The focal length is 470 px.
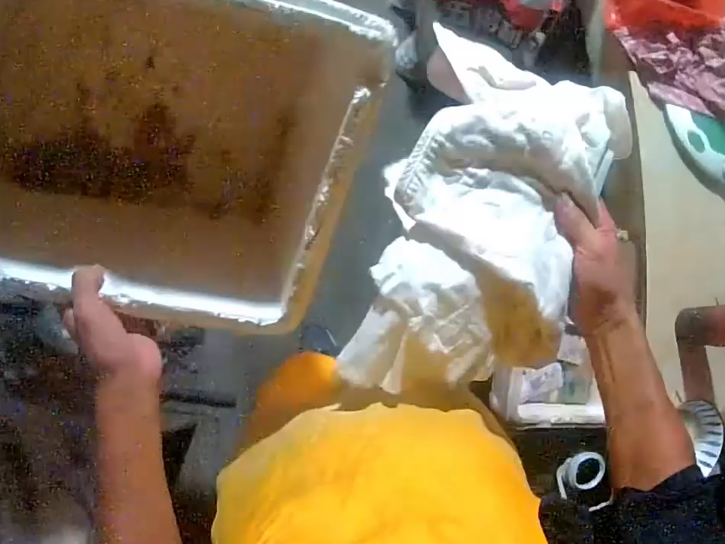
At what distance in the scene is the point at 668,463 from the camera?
332 millimetres

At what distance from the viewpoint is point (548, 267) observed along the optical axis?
1.306 ft

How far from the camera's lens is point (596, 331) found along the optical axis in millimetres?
397

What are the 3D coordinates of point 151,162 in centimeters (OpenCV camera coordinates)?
(-25.2, -12.9, 50.5)

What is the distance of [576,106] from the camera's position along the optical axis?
390 millimetres

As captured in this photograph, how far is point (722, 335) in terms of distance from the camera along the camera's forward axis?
681 millimetres

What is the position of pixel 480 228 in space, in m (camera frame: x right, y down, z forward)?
(0.102, -0.038, 0.397)

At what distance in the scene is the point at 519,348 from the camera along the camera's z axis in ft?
1.459

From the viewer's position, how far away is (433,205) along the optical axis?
405 millimetres

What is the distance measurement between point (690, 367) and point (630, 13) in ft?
2.264

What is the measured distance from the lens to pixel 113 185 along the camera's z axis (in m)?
0.497

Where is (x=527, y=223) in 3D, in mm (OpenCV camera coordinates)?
(148, -44, 402)

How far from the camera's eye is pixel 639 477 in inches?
13.57
